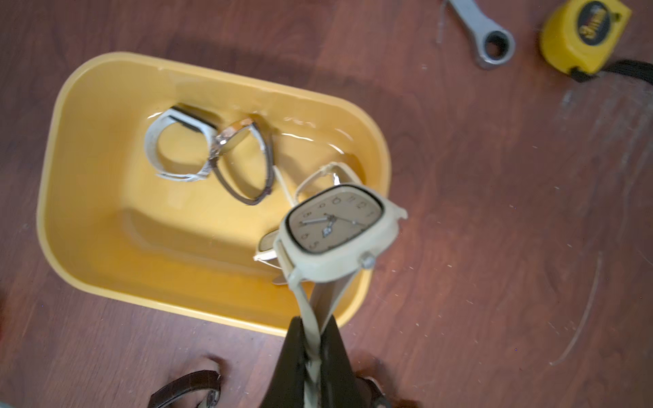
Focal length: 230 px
I need to know: is the tape measure at (582, 31) over 10 centimetres from the camera?

yes

Which is the closer of the two, the box at (46, 197) or the spanner at (484, 38)?

the box

From the viewpoint of this shot, is pixel (177, 180) under 50 centimetres away?

yes

